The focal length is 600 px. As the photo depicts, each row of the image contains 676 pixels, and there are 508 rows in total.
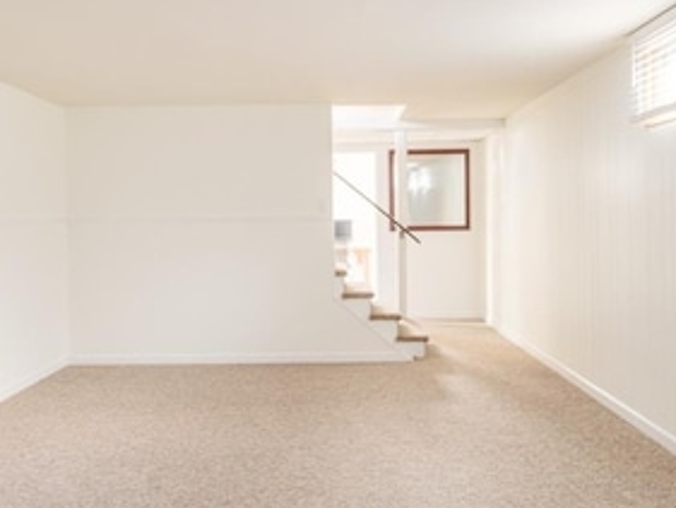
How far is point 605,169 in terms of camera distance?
12.6 ft

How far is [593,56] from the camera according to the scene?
12.5ft

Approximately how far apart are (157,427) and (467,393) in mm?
2104

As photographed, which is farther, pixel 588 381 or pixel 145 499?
pixel 588 381

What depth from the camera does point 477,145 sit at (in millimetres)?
7179

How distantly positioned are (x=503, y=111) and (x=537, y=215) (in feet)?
4.04

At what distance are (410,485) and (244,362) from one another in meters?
2.76

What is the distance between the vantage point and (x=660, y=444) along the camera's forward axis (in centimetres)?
323

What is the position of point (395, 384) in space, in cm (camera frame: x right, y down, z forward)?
(44, 97, 458)

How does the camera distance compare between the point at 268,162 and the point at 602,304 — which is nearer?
the point at 602,304

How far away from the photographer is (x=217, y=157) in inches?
207

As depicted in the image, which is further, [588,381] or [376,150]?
[376,150]

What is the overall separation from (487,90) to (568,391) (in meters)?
2.39

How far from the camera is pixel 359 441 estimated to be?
11.1 ft

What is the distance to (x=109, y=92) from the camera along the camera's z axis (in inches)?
182

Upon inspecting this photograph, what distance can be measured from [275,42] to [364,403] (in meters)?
2.40

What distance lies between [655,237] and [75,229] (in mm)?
4567

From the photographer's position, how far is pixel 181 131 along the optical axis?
5.24 meters

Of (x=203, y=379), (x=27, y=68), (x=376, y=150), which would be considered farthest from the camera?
(x=376, y=150)

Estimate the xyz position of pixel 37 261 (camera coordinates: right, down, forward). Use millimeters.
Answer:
(-2386, 42, 4803)

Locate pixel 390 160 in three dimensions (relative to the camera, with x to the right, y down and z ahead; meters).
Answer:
(0.66, -1.17, 7.24)

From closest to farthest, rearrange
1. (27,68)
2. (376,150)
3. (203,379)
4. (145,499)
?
(145,499), (27,68), (203,379), (376,150)

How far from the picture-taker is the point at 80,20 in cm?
292
